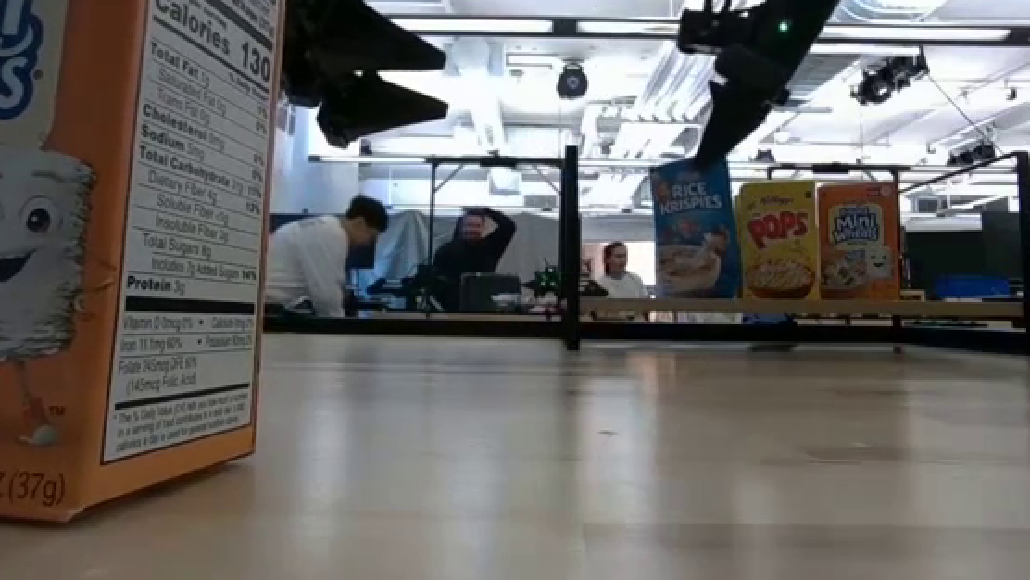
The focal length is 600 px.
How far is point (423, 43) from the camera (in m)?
0.378
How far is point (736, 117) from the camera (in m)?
0.531
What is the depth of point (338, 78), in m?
0.434
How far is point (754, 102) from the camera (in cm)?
50.5
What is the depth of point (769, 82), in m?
0.461
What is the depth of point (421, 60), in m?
0.376
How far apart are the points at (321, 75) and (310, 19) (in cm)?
7.4
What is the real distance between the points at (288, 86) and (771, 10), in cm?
39.4
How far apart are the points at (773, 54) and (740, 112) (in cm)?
5.4
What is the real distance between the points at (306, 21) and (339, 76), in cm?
9.1
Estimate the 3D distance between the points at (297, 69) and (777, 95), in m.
0.349
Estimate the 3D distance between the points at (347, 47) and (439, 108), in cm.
9.4
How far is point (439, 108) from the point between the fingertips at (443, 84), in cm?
3.0
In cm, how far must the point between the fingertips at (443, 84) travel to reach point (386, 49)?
5.4
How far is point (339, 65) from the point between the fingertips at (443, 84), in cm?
7.3
